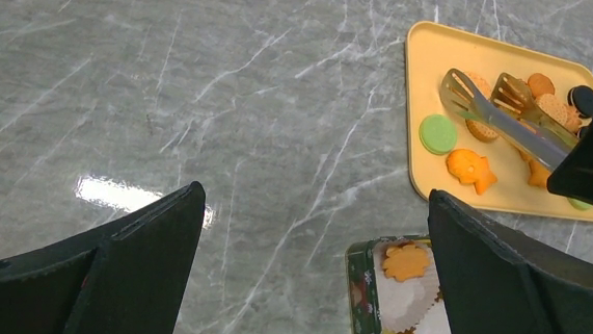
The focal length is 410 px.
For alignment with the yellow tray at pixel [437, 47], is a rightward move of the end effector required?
Yes.
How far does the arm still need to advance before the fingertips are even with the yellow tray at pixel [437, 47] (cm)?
In the gripper's forward direction, the gap from the tips to the yellow tray at pixel [437, 47] measures 33.1 centimeters.
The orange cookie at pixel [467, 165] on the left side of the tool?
No.
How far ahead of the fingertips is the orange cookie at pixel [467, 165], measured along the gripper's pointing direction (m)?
The along-axis distance from the fingertips to the orange cookie at pixel [467, 165] works out to 0.185 meters.
